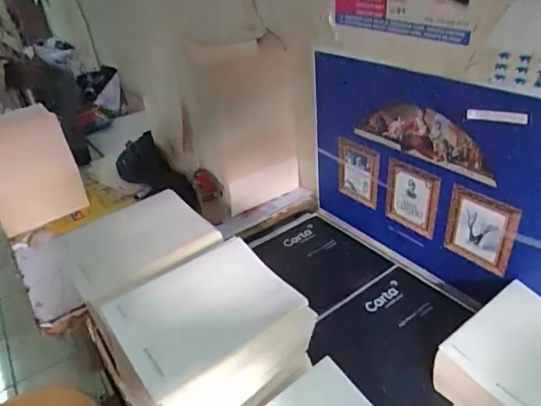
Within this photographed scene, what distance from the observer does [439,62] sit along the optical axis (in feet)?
2.667

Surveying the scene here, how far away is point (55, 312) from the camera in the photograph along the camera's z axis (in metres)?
0.905

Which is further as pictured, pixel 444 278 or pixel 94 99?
pixel 94 99

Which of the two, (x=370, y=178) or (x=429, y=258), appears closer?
(x=429, y=258)

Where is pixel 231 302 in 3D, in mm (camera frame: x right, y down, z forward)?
(-53, 135, 579)

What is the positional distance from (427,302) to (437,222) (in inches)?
6.72

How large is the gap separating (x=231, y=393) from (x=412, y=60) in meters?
0.717

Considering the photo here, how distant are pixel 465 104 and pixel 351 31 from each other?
370mm

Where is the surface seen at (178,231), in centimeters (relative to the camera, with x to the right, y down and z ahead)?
(-15.6, 4.8, 72.6)

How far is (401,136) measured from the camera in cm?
93.3

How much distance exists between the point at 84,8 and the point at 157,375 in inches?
77.19

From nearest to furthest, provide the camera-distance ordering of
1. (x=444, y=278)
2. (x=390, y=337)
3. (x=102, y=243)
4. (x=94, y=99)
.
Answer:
1. (x=102, y=243)
2. (x=390, y=337)
3. (x=444, y=278)
4. (x=94, y=99)

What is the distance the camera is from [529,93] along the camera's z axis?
2.243 ft

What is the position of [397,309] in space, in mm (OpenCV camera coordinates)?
(269, 224, 903)

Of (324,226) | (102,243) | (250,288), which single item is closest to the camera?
(250,288)

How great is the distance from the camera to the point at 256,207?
1.220 m

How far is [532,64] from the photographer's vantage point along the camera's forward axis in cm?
66.1

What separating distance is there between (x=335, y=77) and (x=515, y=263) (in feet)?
2.031

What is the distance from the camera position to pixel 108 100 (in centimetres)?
235.4

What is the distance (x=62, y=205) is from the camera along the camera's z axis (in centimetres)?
124.0

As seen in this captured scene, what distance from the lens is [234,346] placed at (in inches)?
20.57

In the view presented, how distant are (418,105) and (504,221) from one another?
0.280 meters

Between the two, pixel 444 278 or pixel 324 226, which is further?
pixel 324 226
